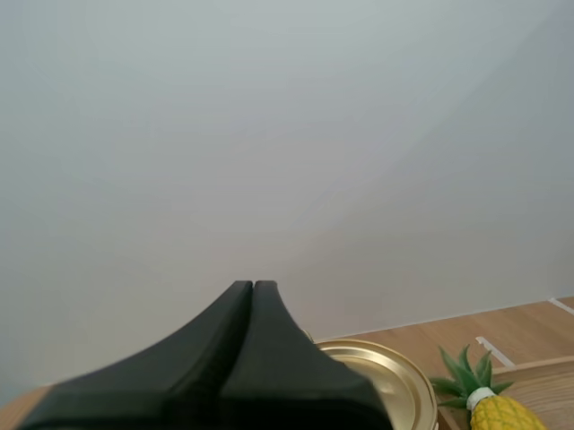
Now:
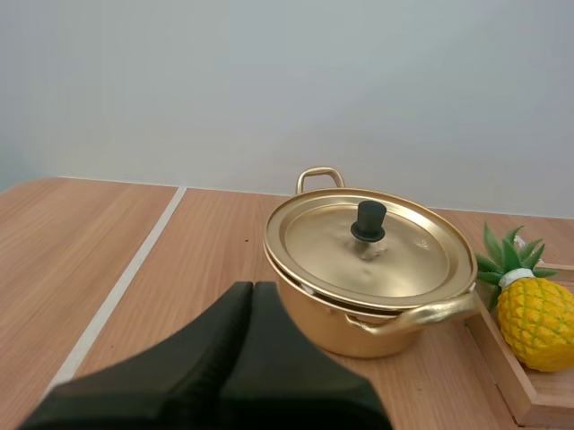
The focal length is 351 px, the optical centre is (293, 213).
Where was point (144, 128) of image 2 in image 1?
[125, 320]
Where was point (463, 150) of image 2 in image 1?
[408, 272]
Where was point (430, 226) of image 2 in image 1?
[393, 365]
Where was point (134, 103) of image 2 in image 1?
[114, 300]
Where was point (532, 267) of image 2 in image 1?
[489, 384]
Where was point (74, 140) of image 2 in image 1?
[59, 345]
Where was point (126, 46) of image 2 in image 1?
[102, 256]
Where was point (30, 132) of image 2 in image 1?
[15, 348]
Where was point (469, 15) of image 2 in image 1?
[375, 175]
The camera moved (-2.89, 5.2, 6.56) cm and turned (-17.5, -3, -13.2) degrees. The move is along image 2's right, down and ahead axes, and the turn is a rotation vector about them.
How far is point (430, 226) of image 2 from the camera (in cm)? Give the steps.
In image 1: (393, 365)
Lens distortion: small
With the camera's turn undone = (393, 365) rotated by (17.5, 3, 13.2) degrees = (380, 270)
Parallax in x = 380 - 430 = -50 px
Pixels from centre = 380 - 293 = 87 px
Depth = (focal length · move right - pixels from centre · move ahead) / parallax = (351 · (-2.89) - 87 · 6.56) / (-50) = (-1014.39 - 570.72) / (-50) = -1585.11 / (-50) = 31.7 cm
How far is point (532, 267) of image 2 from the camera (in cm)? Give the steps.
In image 1: (489, 384)
Lens distortion: small
With the camera's turn undone = (489, 384) rotated by (17.5, 3, 13.2) degrees = (461, 306)
Parallax in x = 461 - 532 = -71 px
Pixels from centre = 461 - 293 = 168 px
Depth = (focal length · move right - pixels from centre · move ahead) / parallax = (351 · (-2.89) - 168 · 6.56) / (-71) = (-1014.39 - 1102.08) / (-71) = -2116.47 / (-71) = 29.8 cm
